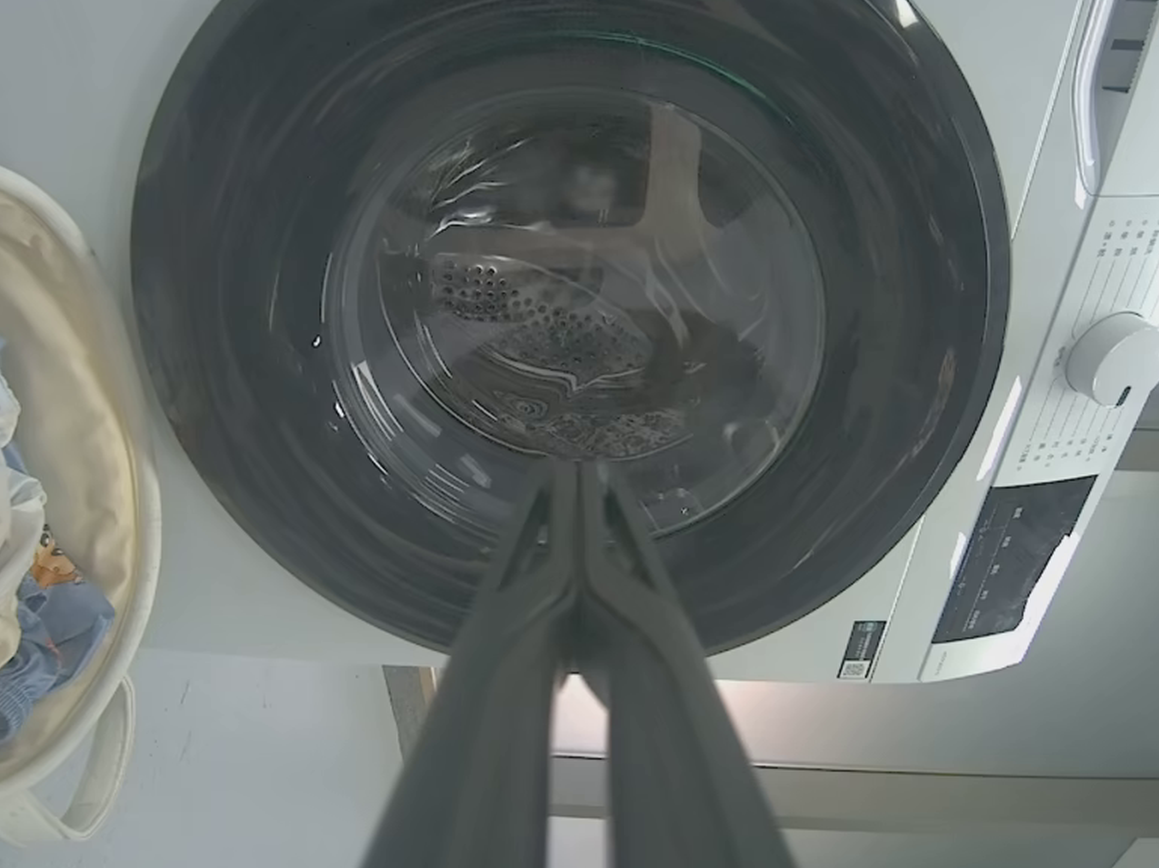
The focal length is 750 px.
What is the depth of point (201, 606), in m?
0.618
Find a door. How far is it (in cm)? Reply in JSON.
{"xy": [235, 324], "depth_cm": 42.8}
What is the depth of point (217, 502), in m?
0.549
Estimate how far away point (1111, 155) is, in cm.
37.7
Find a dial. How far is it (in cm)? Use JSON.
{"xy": [1117, 357], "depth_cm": 44.0}
